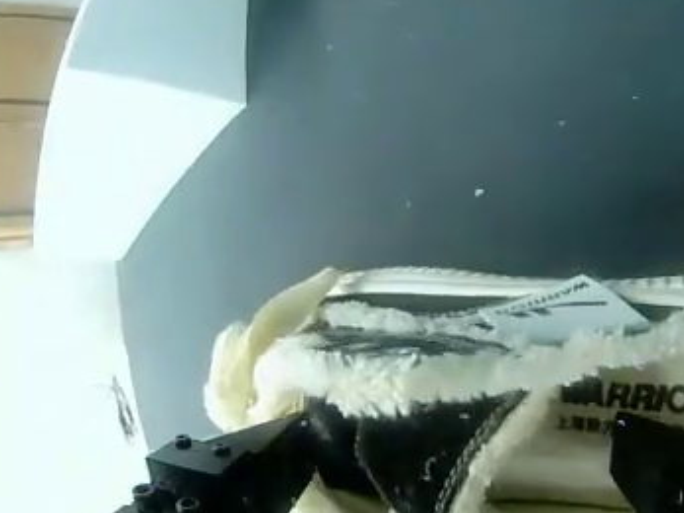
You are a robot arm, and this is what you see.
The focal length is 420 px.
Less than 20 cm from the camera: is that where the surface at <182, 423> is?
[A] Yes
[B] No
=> B
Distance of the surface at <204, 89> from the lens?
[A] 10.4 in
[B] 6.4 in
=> A
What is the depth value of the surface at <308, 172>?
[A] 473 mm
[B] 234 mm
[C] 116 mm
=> B
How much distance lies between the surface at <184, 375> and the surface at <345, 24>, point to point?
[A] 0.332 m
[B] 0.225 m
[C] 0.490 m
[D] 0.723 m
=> A
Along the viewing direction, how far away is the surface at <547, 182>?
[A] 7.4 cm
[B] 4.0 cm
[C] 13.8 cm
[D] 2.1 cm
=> C
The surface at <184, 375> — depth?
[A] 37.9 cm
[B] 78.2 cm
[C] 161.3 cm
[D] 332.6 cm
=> A
